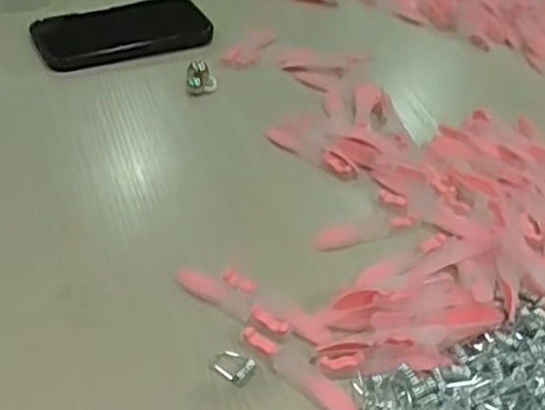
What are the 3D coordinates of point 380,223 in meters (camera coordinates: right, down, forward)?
(0.073, 0.013, 0.445)

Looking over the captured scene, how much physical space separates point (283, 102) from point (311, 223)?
12.8 cm

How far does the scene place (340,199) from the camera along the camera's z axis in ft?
1.527

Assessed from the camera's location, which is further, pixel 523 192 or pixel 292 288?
pixel 523 192

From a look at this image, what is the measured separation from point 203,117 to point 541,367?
301mm

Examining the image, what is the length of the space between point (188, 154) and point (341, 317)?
187 mm

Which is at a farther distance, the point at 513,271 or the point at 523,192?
the point at 523,192

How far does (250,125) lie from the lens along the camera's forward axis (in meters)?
0.513

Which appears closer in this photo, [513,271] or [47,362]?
[47,362]

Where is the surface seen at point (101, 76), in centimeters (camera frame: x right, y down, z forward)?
(-13.6, -10.0, 52.3)

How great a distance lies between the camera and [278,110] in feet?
1.697

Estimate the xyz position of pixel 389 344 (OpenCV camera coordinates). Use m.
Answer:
(0.064, 0.077, 0.356)

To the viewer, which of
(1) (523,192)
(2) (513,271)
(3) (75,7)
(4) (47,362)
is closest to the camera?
(4) (47,362)

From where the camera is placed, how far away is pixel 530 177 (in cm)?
48.8

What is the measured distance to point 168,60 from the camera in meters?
0.563

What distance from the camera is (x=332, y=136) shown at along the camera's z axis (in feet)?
1.641

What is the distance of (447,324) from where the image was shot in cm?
36.7

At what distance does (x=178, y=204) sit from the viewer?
17.89 inches

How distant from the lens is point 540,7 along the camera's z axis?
70.7 centimetres

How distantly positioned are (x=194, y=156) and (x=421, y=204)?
16.8 cm

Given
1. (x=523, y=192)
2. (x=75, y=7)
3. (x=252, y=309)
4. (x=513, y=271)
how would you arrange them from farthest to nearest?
(x=75, y=7) > (x=523, y=192) > (x=513, y=271) > (x=252, y=309)

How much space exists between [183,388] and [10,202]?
0.599 feet
